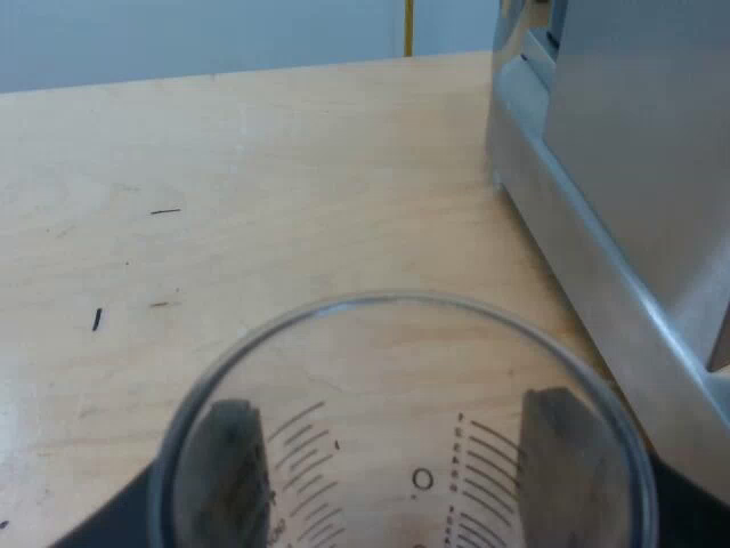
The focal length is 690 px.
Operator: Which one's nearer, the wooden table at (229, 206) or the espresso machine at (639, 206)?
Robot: espresso machine
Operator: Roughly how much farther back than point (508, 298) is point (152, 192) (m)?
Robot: 0.061
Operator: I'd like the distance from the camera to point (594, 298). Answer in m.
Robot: 0.214
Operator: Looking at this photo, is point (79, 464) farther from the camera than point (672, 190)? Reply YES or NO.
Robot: YES
